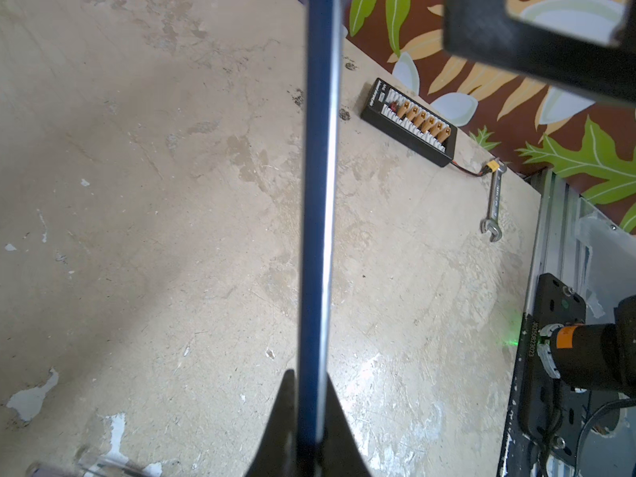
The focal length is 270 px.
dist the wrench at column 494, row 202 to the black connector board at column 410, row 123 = 6.5 inches
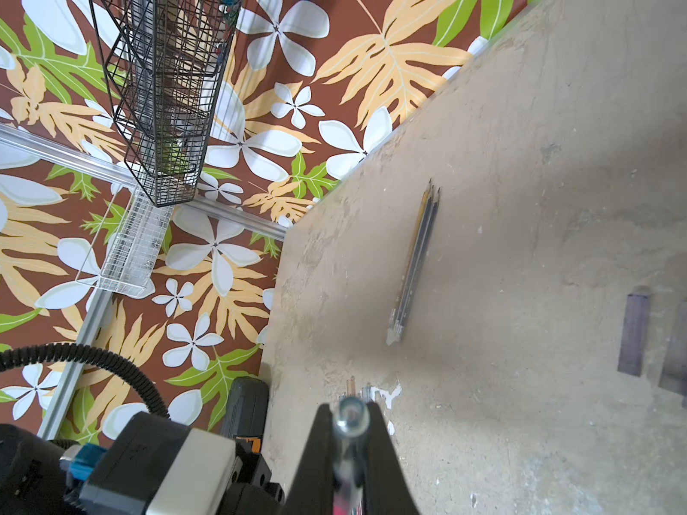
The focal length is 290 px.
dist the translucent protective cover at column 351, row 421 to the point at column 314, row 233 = 25.3 inches
